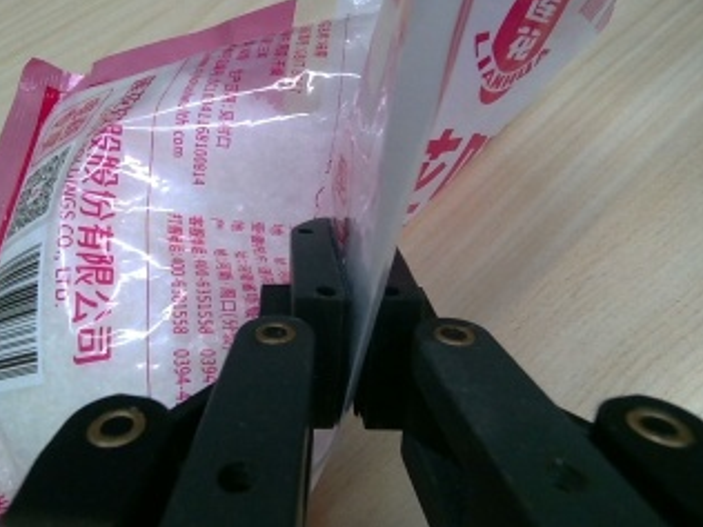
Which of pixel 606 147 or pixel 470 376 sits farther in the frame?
pixel 606 147

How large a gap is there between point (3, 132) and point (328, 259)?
155 mm

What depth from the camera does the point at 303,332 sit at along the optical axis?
7.3 centimetres

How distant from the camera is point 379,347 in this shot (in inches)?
3.21

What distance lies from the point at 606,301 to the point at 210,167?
0.103 meters

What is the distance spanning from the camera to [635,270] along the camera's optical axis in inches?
5.18

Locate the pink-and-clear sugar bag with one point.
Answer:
(201, 183)

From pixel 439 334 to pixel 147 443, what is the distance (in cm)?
4.4

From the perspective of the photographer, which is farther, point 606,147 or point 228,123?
point 606,147

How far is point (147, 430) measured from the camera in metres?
0.056

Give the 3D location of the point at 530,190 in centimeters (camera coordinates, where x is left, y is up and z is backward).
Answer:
(-5.2, 2.1, -14.6)

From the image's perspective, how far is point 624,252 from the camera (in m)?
0.134

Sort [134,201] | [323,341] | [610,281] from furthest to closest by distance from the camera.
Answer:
[610,281] > [134,201] > [323,341]

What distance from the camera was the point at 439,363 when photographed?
0.069 metres

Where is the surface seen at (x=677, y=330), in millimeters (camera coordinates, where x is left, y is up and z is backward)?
(-78, -16, -123)

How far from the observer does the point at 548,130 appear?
15.7 cm

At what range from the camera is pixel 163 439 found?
5.5 centimetres

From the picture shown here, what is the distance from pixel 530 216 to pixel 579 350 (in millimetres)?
40
